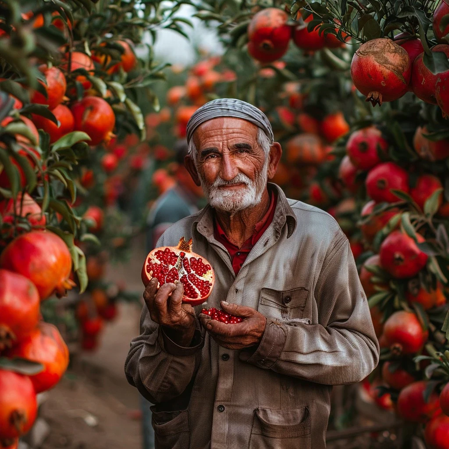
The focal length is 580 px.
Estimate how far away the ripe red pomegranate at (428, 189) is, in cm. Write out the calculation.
Edge pixels: (436, 177), (414, 201)
Actual size: about 15.5 cm
Size in pixels = sqrt((436 - 414)^2 + (201 - 177)^2) = 33 px
Distance = focal length * actual size / size in pixels = 580 * 15.5 / 33 = 272.4 cm
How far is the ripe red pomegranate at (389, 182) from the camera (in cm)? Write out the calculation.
Edge pixels: (365, 182), (408, 182)
Actual size: about 20.8 cm
Size in pixels = 408 - 365 = 43 px
Distance = focal length * actual size / size in pixels = 580 * 20.8 / 43 = 280.6 cm
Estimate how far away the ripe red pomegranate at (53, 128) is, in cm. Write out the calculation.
Edge pixels: (37, 128), (69, 109)
Actual size: about 14.0 cm
Size in pixels = sqrt((69 - 37)^2 + (128 - 109)^2) = 37 px
Distance = focal length * actual size / size in pixels = 580 * 14.0 / 37 = 219.5 cm
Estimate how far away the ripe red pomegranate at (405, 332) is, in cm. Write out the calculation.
Edge pixels: (382, 333), (427, 333)
Actual size: about 20.2 cm
Size in pixels = 427 - 382 = 45 px
Distance = focal length * actual size / size in pixels = 580 * 20.2 / 45 = 260.4 cm
